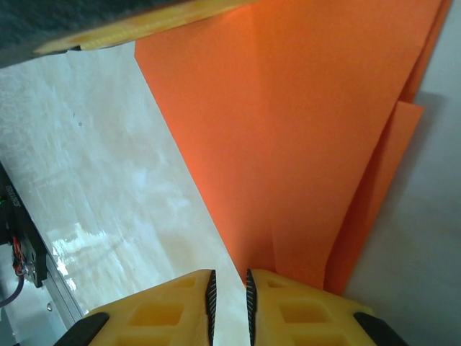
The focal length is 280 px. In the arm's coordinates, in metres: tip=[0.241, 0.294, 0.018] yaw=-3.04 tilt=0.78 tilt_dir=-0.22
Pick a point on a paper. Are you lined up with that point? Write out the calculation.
Paper: pixel (302, 144)
Where the gripper would land if it went straight down: (247, 274)
Error right in the image ≈ 0.020 m
Error up in the image ≈ 0.046 m
Image right, in the arm's axes = (cos(yaw), sin(yaw)) = (cos(-3.04), sin(-3.04)) = (-0.995, -0.101)
Image up, in the arm's axes = (-sin(yaw), cos(yaw)) = (0.101, -0.995)
Move = error right * image right + error up * image up = 0.020 * (-0.995, -0.101) + 0.046 * (0.101, -0.995) = (-0.015, -0.048) m
Goal = tip + move = (0.241, 0.294) + (-0.015, -0.048) = (0.226, 0.246) m
Length of the move = sqrt((-0.015)^2 + (-0.048)^2) = 0.050 m
Lined up (within 0.02 m)? 0.050 >= 0.02, so no
